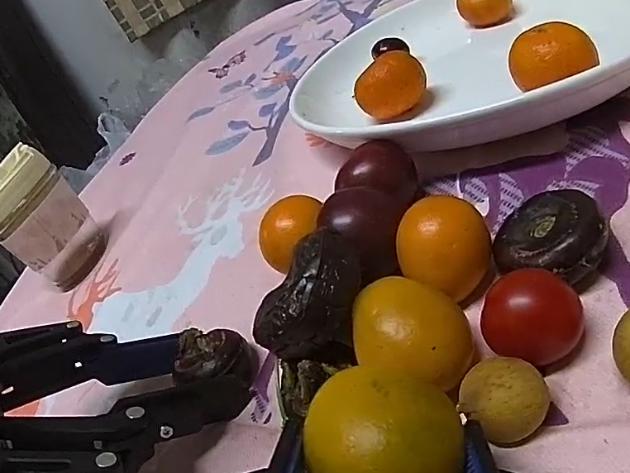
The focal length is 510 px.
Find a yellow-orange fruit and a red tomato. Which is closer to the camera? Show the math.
Yellow-orange fruit: at (384, 458), depth ~ 10.0 cm
Red tomato: at (531, 317), depth ~ 14.1 cm
Compare the depths: 10.0 < 14.1
Closer: yellow-orange fruit
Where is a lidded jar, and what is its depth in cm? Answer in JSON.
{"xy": [38, 227], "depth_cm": 34.1}
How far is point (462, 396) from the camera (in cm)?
14.2
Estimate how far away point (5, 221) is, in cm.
32.4
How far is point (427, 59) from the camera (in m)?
0.343
